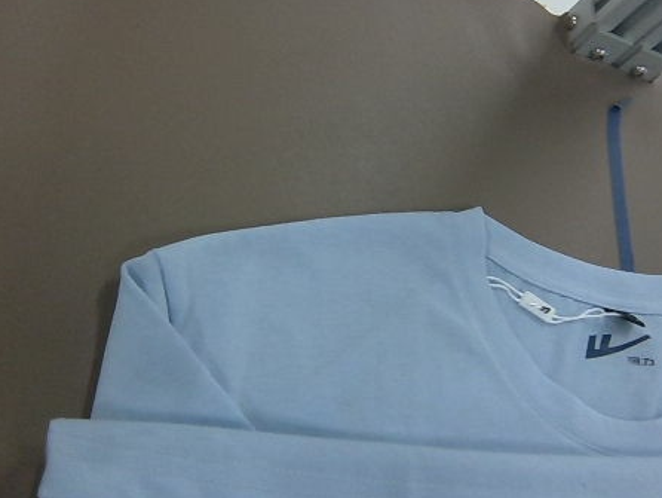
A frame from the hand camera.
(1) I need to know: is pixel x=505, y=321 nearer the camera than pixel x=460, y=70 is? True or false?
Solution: true
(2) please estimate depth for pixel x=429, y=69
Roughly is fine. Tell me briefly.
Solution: Maybe 38 centimeters.
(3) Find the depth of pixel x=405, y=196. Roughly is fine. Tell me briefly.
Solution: It's about 34 centimeters away.
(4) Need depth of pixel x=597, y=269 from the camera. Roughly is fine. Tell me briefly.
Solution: Close to 37 centimeters.
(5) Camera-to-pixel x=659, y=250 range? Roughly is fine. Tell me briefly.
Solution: The camera is 39 centimeters from pixel x=659, y=250.
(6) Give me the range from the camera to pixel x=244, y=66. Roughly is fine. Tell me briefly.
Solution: Roughly 33 centimeters from the viewpoint.
